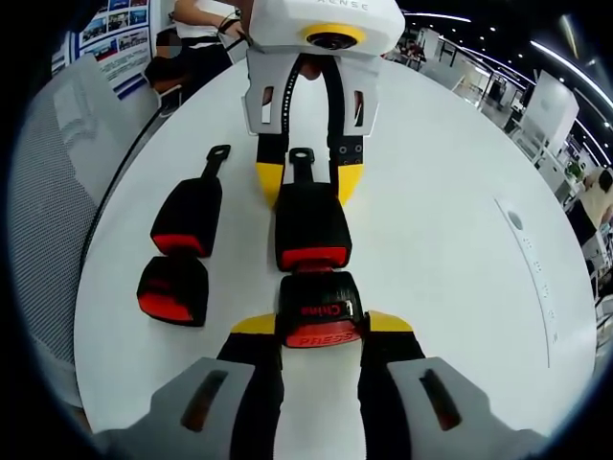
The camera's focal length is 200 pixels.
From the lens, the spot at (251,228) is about 16.9 cm away.
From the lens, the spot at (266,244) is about 16.1 cm away.
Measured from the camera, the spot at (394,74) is 65.5 cm away.
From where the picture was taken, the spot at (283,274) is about 14.8 cm away.
